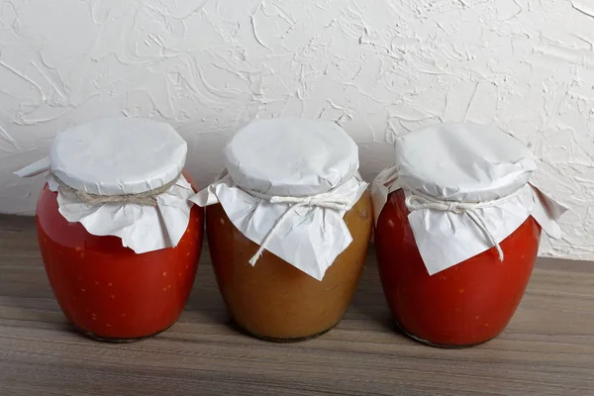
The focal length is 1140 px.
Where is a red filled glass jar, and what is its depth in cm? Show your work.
Location: (118, 234)
Endpoints: (112, 119), (124, 341)
Apparent size = √((124 - 112)² + (341 - 119)²) = 222 px
Actual size ≈ 12.9 cm
Depth = focal length · actual size / apparent size = 1140 · 12.9 / 222 = 66.2 cm
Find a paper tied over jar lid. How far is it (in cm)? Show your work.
Location: (464, 190)
Endpoints: (377, 176), (565, 208)
Apparent size = √((565 - 377)² + (208 - 176)²) = 191 px
Actual size ≈ 11.0 cm
Depth = focal length · actual size / apparent size = 1140 · 11.0 / 191 = 65.7 cm
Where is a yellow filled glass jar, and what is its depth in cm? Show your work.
Location: (289, 228)
Endpoints: (281, 341), (293, 119)
Apparent size = √((293 - 281)² + (341 - 119)²) = 222 px
Actual size ≈ 13.0 cm
Depth = focal length · actual size / apparent size = 1140 · 13.0 / 222 = 66.8 cm
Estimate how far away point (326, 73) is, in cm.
71.9
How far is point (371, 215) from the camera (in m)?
0.688
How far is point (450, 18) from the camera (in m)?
0.694
